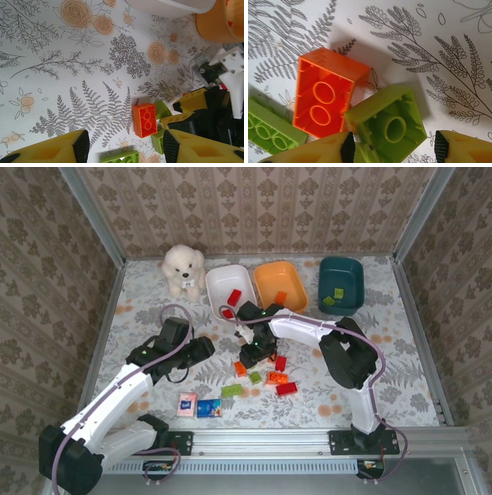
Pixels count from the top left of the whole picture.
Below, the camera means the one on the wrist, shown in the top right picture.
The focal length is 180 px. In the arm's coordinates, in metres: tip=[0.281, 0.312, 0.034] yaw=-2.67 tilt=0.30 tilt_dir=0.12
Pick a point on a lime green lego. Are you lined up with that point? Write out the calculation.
Lime green lego: at (386, 128)
Where the gripper would land: (394, 139)
Offset right in the image ~ -0.003 m
Offset up in the image ~ 0.009 m
Image right, in the arm's axes = (cos(yaw), sin(yaw)) = (cos(-2.67), sin(-2.67)) = (-0.891, -0.454)
Image up, in the arm's axes = (-sin(yaw), cos(yaw)) = (0.454, -0.891)
Move = offset right * image right + offset up * image up = -0.003 * (-0.891, -0.454) + 0.009 * (0.454, -0.891) = (0.007, -0.007) m
New position = tip + move = (0.281, 0.312) + (0.007, -0.007) = (0.288, 0.305) m
Distance to move = sqrt(0.007**2 + (-0.007)**2) = 0.010 m
Lined up (within 0.02 m)? 0.010 < 0.02, so yes
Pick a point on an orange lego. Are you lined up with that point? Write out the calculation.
Orange lego: at (328, 92)
Where the gripper would land: (394, 139)
Offset right in the image ~ -0.038 m
Offset up in the image ~ 0.020 m
Image right, in the arm's axes = (cos(yaw), sin(yaw)) = (cos(-2.67), sin(-2.67)) = (-0.891, -0.454)
Image up, in the arm's axes = (-sin(yaw), cos(yaw)) = (0.454, -0.891)
Move = offset right * image right + offset up * image up = -0.038 * (-0.891, -0.454) + 0.020 * (0.454, -0.891) = (0.043, -0.001) m
New position = tip + move = (0.281, 0.312) + (0.043, -0.001) = (0.324, 0.311) m
Distance to move = sqrt(0.043**2 + (-0.001)**2) = 0.043 m
Lined up (within 0.02 m)? 0.043 >= 0.02, so no
